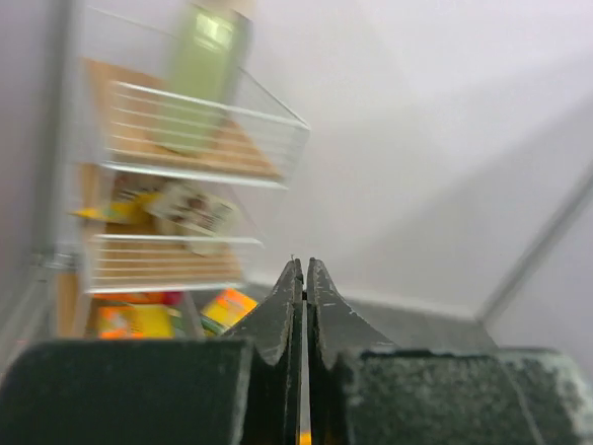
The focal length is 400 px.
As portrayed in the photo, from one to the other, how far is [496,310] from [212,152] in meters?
1.064

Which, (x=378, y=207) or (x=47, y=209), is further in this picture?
(x=378, y=207)

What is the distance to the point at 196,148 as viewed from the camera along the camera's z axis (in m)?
0.430

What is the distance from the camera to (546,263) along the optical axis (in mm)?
1063

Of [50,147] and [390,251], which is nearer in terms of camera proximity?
[50,147]

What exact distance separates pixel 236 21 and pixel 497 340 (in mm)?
1147

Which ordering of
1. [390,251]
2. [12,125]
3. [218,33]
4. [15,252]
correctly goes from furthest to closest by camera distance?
[390,251] → [15,252] → [12,125] → [218,33]

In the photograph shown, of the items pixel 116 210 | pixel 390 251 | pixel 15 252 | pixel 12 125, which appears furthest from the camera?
pixel 390 251

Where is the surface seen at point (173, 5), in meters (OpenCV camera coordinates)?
(-0.206, -0.365, 0.668)

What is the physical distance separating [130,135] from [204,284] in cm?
20.4

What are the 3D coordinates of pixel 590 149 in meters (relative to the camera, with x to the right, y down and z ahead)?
(0.732, -0.182, 0.951)

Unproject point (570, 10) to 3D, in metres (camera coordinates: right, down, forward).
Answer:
(0.551, -0.427, 0.768)

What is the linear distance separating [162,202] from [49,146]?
342 mm

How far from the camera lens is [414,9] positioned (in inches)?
28.47

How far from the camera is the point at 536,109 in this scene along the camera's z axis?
87.0 cm

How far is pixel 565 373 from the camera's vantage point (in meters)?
0.032

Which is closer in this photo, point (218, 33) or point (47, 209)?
point (218, 33)

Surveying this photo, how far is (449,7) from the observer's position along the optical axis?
0.731 meters

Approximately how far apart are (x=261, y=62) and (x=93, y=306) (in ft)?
1.657

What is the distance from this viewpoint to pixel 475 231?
1027mm

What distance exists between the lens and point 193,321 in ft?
2.225

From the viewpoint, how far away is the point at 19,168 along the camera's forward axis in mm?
644

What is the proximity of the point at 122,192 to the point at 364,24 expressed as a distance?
0.516 metres
